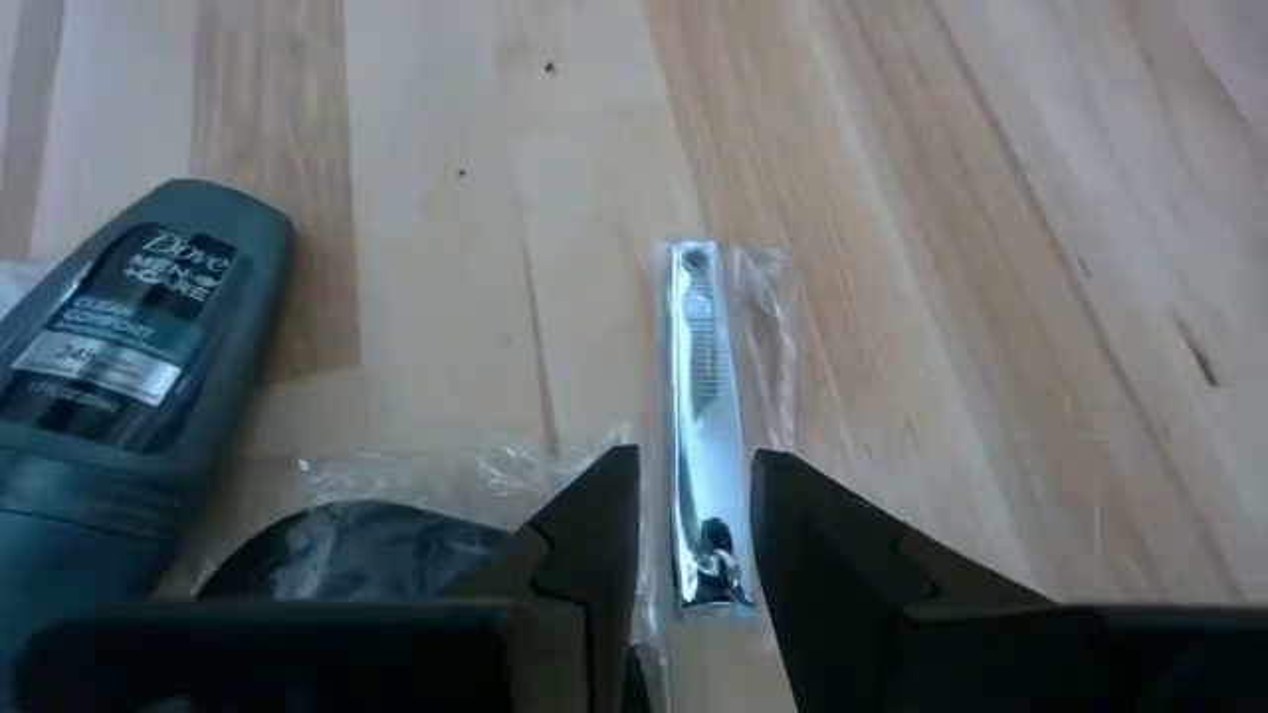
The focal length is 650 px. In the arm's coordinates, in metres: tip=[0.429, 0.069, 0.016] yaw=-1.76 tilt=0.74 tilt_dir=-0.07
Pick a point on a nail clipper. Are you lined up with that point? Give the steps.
Nail clipper: pixel (696, 420)
Spot straight below the gripper: (698, 491)
Gap right in the image ~ 0.000 m
Gap up in the image ~ 0.014 m
Image right, in the arm's axes = (cos(yaw), sin(yaw)) = (cos(-1.76), sin(-1.76)) = (-0.188, -0.982)
Image up, in the arm's axes = (-sin(yaw), cos(yaw)) = (0.982, -0.188)
Move = gap right * image right + gap up * image up = 0.000 * (-0.188, -0.982) + 0.014 * (0.982, -0.188) = (0.014, -0.003) m
Goal = tip + move = (0.429, 0.069) + (0.014, -0.003) = (0.443, 0.066) m
Distance to move = sqrt(0.014**2 + (-0.003)**2) = 0.014 m
Lined up (within 0.02 m)? 0.014 < 0.02, so yes
